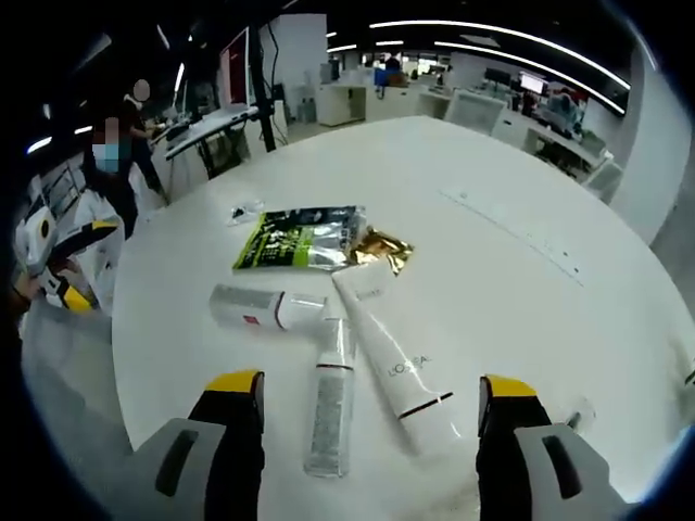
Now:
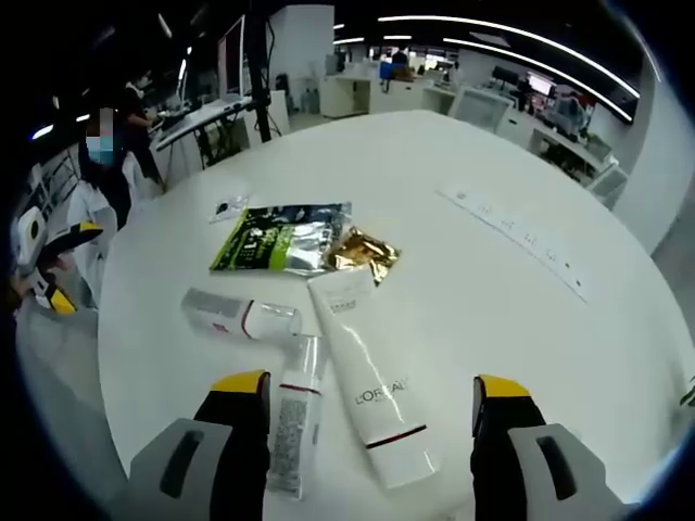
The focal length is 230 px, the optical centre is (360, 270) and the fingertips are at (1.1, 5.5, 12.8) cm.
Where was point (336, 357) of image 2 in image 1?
[365, 338]
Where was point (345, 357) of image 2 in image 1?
[374, 337]
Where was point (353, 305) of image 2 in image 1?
[378, 293]
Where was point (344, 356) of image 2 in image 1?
[373, 336]
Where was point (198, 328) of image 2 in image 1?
[225, 322]
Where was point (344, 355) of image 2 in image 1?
[373, 335]
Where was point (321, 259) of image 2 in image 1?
[343, 255]
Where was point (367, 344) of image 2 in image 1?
[393, 326]
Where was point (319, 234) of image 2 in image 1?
[338, 233]
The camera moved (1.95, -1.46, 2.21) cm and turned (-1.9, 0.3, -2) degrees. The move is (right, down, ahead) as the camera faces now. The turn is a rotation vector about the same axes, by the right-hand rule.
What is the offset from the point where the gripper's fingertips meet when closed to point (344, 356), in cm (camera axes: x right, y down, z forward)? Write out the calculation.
Same point in image 1: (373, 336)
Lens distortion: small
Without the rotation = (373, 336) rotated by (1.9, -0.3, 2) degrees = (370, 328)
Parallax in y = 328 - 356 = -28 px
Pixels from centre = 328 - 270 = 58 px
Depth = (focal length * move down - pixels from centre * move ahead) / parallax = (230 * (-1.46) - 58 * 2.21) / (-28) = (-335.8 - 128.18) / (-28) = -463.98 / (-28) = 16.6 cm
Right of the camera ≈ -1.2 cm
Down from the camera ≈ 6.6 cm
From the fingertips = (right, down, depth) - fingertips = (-1.2, 6.6, 16.6) - (1.1, 5.5, 12.8) = (-2.3, 1.1, 3.8) cm
Between the fingers? no
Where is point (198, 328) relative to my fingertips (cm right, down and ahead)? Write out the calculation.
Same point in image 1: (225, 322)
Lens distortion: too large to triangulate
Estimated depth ≈ 18.6 cm
Right of the camera ≈ -16.5 cm
Down from the camera ≈ 5.9 cm
From the fingertips = (right, down, depth) - fingertips = (-16.5, 5.9, 18.6) - (1.1, 5.5, 12.8) = (-17.6, 0.4, 5.8) cm
Between the fingers? no
